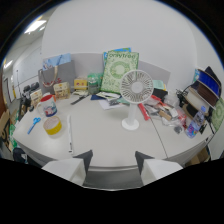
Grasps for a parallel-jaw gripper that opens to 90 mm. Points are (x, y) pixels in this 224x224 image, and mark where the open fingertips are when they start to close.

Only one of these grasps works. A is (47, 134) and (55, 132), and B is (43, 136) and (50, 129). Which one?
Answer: B

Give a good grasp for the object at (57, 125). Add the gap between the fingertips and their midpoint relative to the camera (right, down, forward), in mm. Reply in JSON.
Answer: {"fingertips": [[55, 124], [64, 120]], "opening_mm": 44, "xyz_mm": [-230, 43, 337]}

